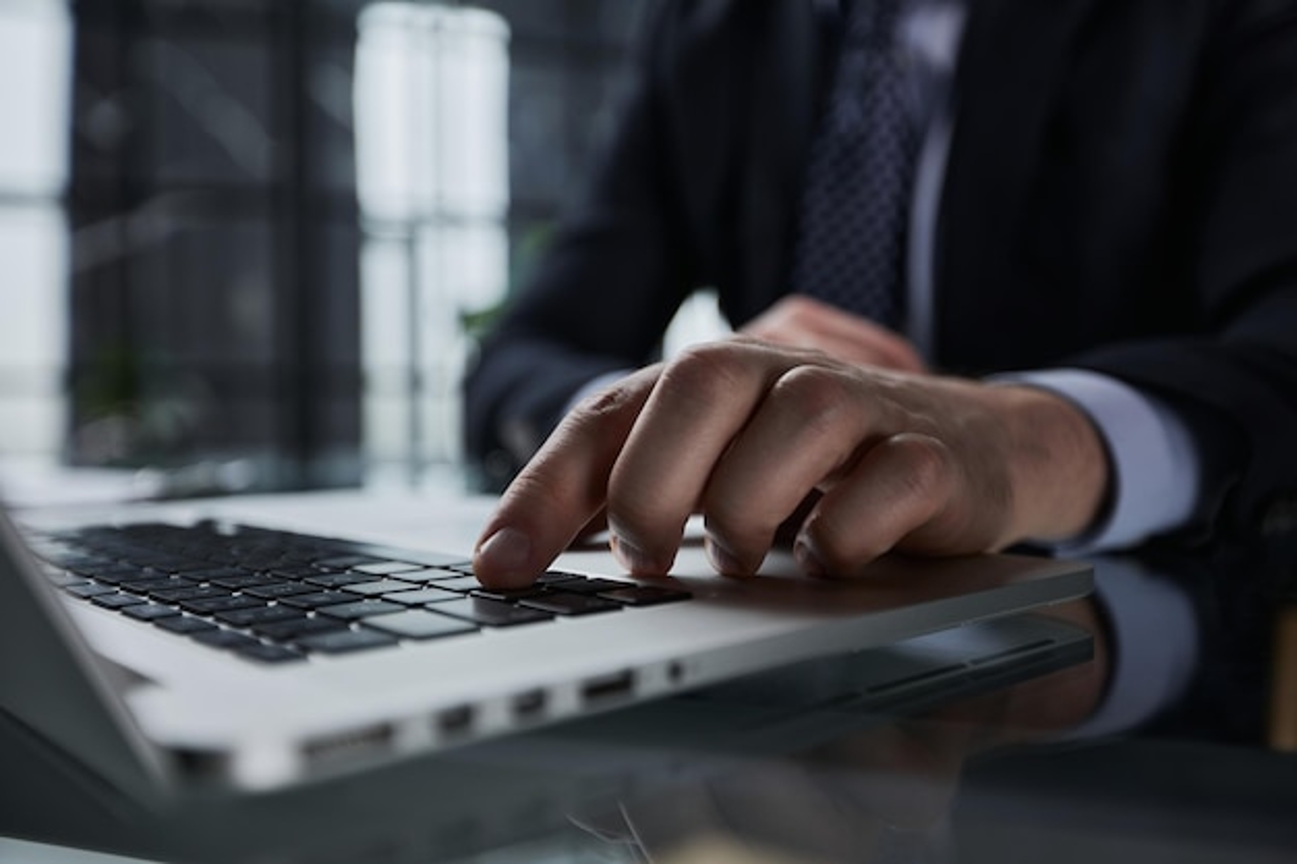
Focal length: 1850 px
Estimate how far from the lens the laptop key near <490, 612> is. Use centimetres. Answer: 36.7 centimetres
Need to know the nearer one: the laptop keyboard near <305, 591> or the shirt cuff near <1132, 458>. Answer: the laptop keyboard
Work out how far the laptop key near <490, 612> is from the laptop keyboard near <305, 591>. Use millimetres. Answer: 47 millimetres
